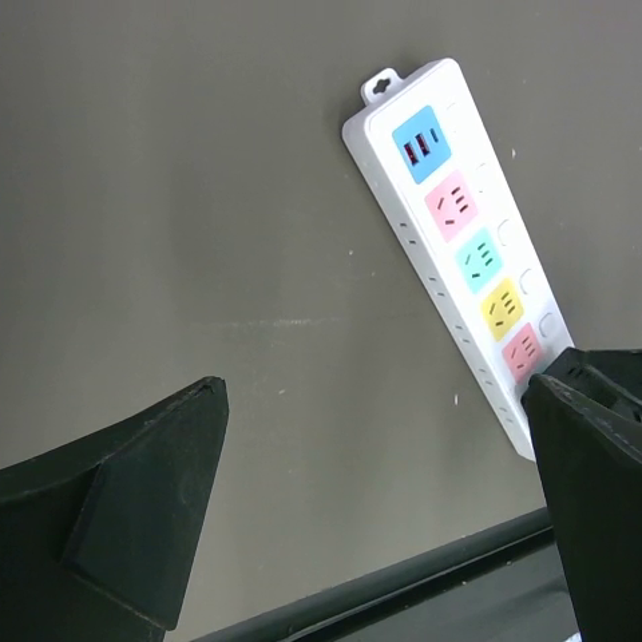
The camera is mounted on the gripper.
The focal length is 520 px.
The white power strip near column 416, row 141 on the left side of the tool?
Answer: no
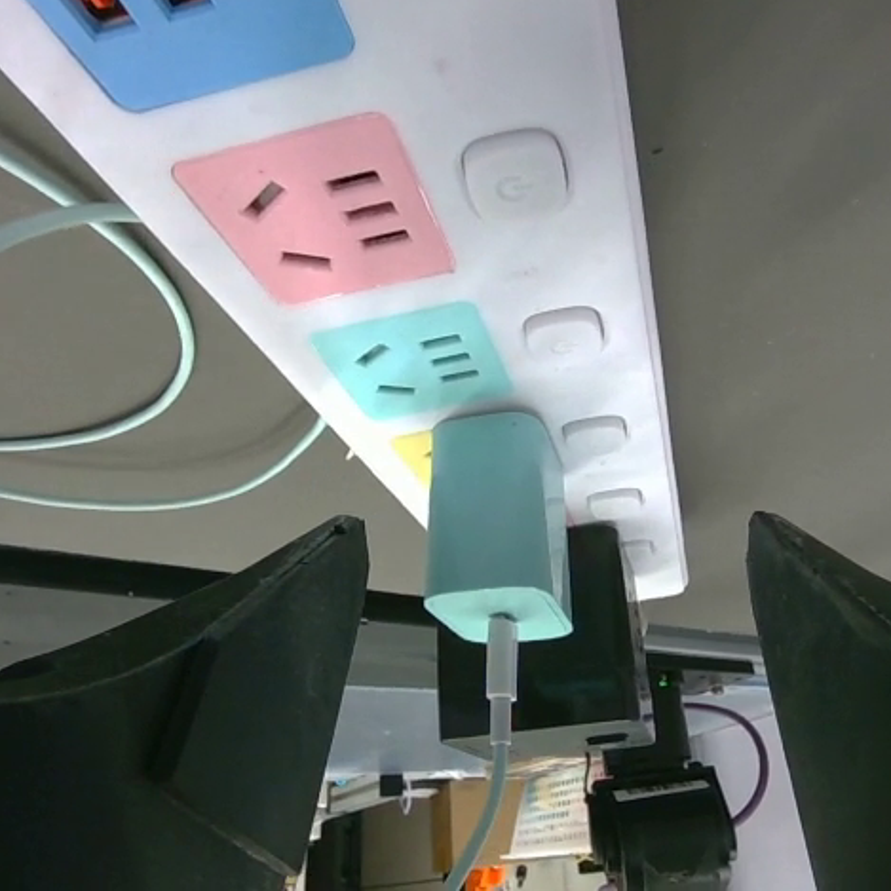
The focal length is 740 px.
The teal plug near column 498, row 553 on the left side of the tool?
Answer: yes
